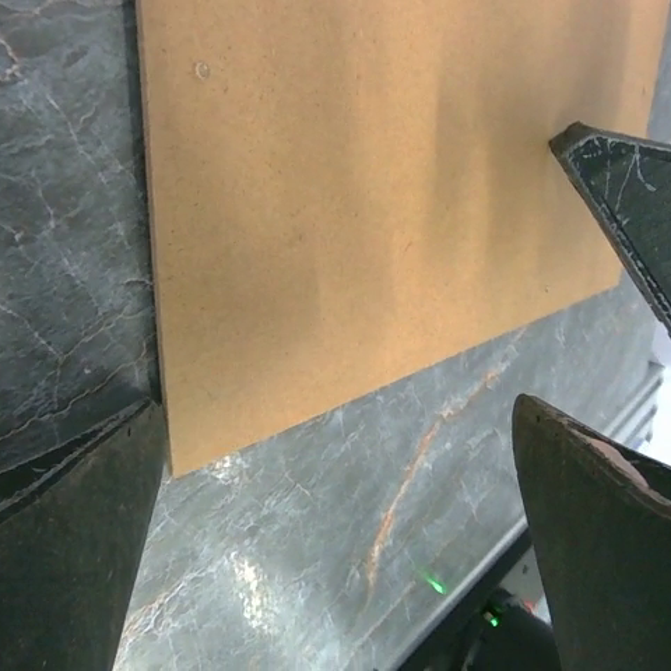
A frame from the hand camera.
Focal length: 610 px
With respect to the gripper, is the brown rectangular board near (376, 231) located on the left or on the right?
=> right
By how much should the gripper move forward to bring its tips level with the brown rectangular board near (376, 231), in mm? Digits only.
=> 70
